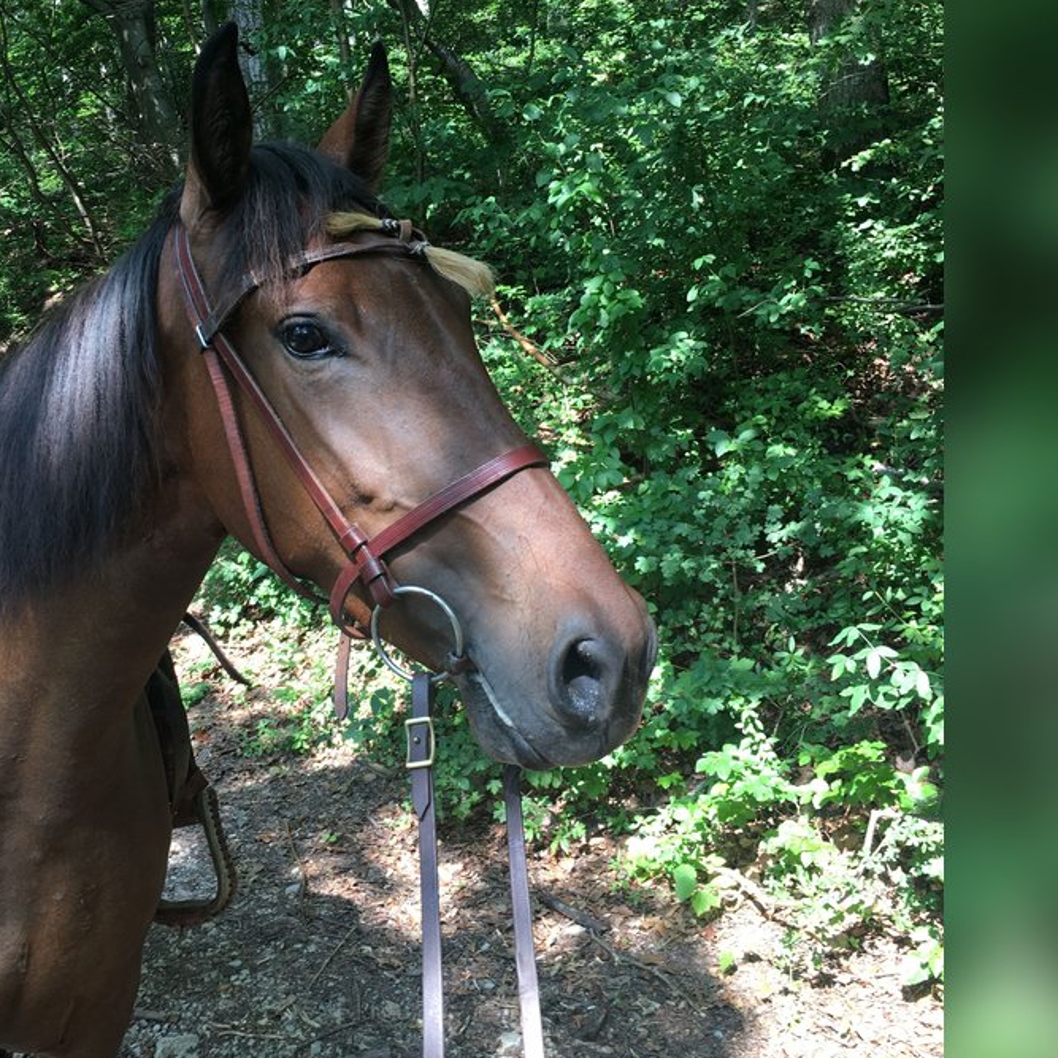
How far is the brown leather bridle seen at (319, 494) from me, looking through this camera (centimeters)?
101 centimetres
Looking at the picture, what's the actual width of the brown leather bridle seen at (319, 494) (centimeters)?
24 centimetres
